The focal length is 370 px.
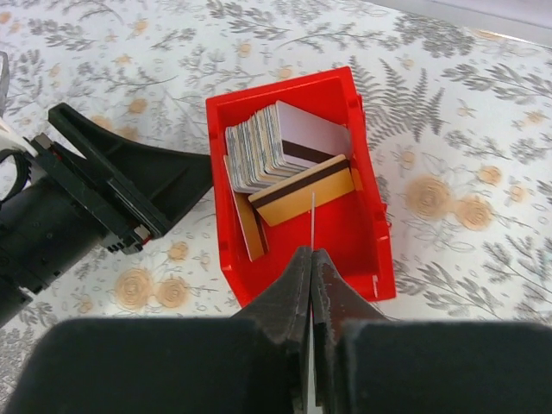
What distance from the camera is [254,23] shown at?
0.414 metres

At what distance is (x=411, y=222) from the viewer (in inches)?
12.57

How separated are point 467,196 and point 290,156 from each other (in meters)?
0.164

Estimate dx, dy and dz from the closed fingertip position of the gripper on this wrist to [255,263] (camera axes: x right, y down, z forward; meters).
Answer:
(-0.030, 0.026, 0.157)

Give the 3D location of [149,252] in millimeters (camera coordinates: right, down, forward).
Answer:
(-121, 44, 376)

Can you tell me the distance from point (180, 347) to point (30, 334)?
436 mm

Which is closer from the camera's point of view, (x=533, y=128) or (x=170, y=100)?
(x=533, y=128)

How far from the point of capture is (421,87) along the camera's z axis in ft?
1.142

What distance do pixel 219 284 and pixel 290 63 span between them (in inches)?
9.22

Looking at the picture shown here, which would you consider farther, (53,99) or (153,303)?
(53,99)

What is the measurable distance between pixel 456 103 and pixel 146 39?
350mm

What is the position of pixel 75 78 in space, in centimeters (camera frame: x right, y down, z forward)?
(-23.1, -14.8, 45.7)

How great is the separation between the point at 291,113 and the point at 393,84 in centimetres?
13.3

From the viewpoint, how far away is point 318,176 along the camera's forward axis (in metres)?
0.302

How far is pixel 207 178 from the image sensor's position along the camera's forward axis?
29.4 cm

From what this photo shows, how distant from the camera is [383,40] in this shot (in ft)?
1.215

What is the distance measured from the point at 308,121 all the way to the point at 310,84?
28mm

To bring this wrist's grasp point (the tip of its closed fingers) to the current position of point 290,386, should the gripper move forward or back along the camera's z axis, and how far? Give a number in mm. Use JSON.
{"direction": "back", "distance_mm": 92}

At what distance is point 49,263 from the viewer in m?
0.244

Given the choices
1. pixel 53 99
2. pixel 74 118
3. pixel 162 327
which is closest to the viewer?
pixel 162 327

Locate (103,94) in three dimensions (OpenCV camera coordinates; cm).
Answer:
(-19.2, -12.7, 44.0)

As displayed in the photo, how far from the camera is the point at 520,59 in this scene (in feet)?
1.083

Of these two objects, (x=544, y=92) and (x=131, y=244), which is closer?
(x=131, y=244)

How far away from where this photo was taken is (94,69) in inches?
17.83

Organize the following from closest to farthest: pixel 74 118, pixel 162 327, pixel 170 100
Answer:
1. pixel 162 327
2. pixel 74 118
3. pixel 170 100

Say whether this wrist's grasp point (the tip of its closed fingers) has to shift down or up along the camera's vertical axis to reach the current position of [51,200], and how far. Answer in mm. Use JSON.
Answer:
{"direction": "up", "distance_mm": 24}

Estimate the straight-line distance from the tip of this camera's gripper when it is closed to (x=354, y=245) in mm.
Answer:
179
